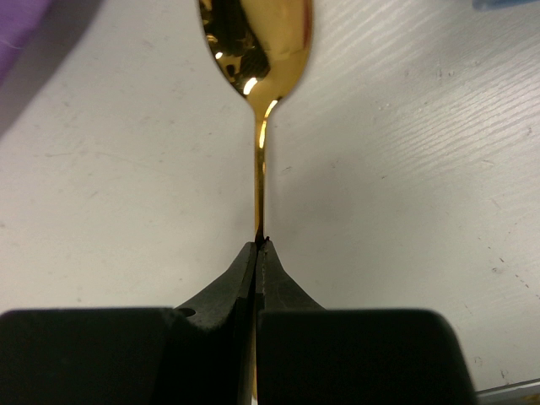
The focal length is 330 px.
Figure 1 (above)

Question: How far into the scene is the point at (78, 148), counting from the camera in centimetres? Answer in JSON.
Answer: {"estimate_cm": 15.9}

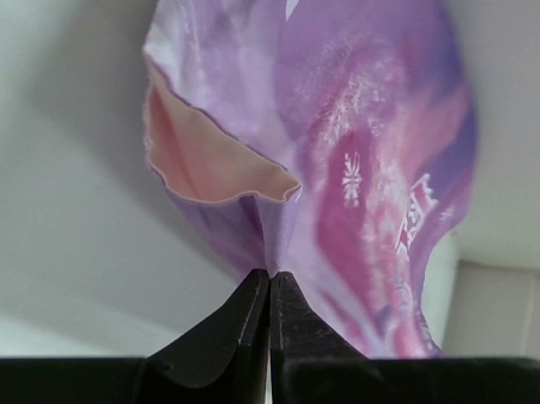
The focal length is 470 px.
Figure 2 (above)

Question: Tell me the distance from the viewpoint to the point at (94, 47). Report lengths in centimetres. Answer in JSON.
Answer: {"estimate_cm": 19.3}

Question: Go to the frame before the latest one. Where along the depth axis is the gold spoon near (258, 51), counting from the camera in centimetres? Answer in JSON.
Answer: {"estimate_cm": 12.3}

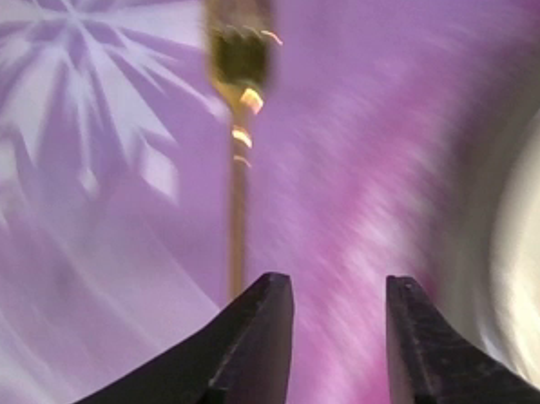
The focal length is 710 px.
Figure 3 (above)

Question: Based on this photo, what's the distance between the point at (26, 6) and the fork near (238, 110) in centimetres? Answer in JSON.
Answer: {"estimate_cm": 8.2}

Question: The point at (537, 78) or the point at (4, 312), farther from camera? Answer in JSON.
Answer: {"estimate": "point at (4, 312)"}

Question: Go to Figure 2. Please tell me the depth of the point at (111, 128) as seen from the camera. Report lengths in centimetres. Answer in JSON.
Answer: {"estimate_cm": 20.0}

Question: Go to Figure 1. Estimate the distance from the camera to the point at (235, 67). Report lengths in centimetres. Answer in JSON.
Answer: {"estimate_cm": 12.7}

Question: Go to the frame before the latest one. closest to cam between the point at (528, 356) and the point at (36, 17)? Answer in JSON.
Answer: {"estimate": "point at (36, 17)"}

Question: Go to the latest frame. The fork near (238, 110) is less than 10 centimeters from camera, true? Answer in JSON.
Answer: {"estimate": false}

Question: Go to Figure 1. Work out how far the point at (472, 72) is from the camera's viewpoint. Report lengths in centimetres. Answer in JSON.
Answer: {"estimate_cm": 12.0}

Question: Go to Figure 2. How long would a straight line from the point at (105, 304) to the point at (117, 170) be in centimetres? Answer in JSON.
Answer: {"estimate_cm": 5.9}

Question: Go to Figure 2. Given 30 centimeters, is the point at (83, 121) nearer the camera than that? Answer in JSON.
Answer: {"estimate": true}

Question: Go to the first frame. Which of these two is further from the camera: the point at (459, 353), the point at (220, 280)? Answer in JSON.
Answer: {"estimate": "point at (220, 280)"}

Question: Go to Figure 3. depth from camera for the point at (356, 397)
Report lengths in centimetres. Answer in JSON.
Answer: {"estimate_cm": 28.0}

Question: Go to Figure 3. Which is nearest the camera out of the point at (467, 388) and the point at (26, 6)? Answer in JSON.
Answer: {"estimate": "point at (467, 388)"}

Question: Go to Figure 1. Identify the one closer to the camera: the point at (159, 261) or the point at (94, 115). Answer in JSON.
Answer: {"estimate": "point at (94, 115)"}

